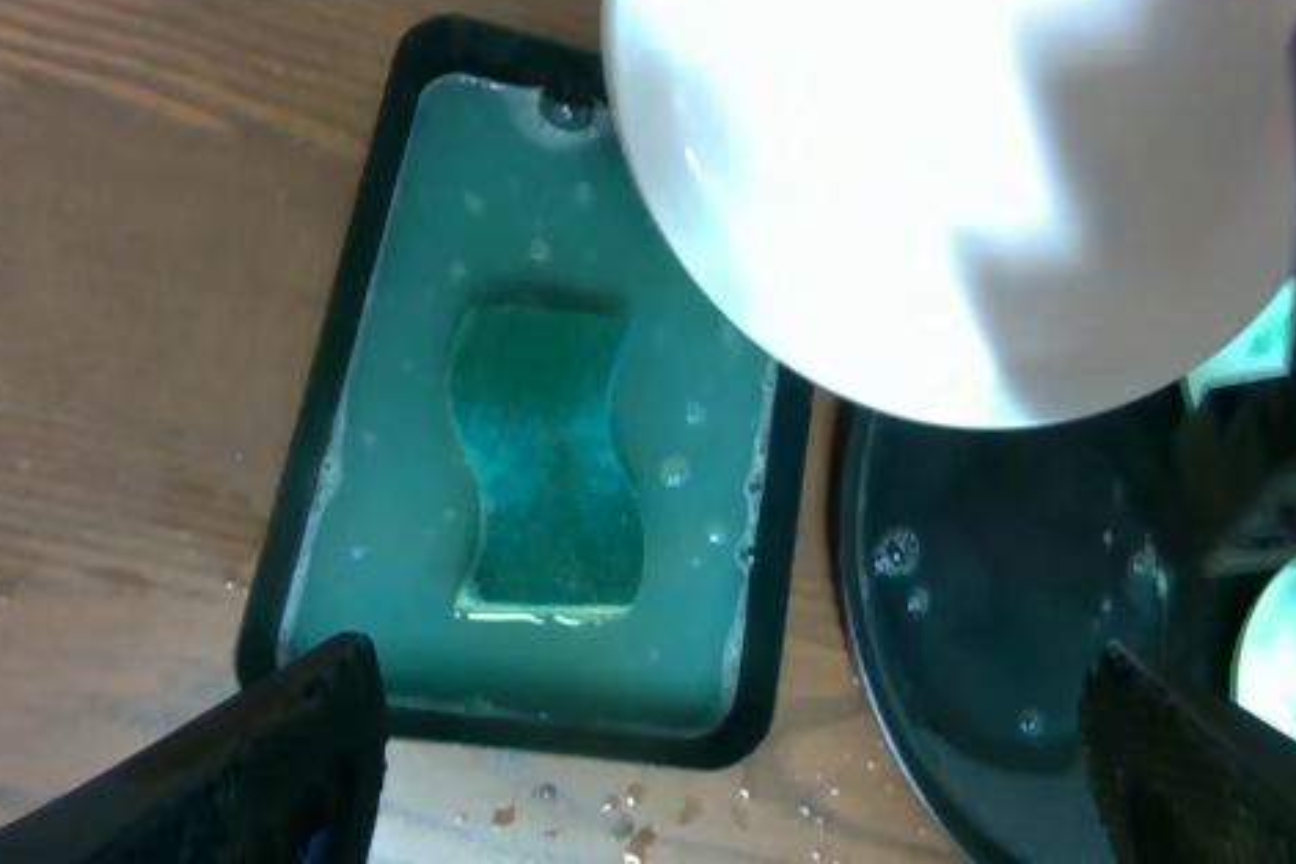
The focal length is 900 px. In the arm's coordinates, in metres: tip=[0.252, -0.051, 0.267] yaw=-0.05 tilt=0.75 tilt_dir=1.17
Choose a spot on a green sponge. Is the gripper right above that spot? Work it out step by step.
Green sponge: at (543, 458)
Spot straight below the gripper: (522, 612)
Error right in the image: about 0.004 m
Error up in the image: about 0.057 m
Image right, in the arm's axes = (cos(yaw), sin(yaw)) = (cos(-0.05), sin(-0.05)) = (0.999, -0.050)
Image up, in the arm's axes = (-sin(yaw), cos(yaw)) = (0.050, 0.999)
Move = error right * image right + error up * image up = 0.004 * (0.999, -0.050) + 0.057 * (0.050, 0.999) = (0.007, 0.057) m
New position = tip + move = (0.252, -0.051) + (0.007, 0.057) = (0.259, 0.006) m
Distance to move = sqrt(0.007^2 + 0.057^2) = 0.057 m
Lined up (within 0.02 m)? 0.057 >= 0.02, so no
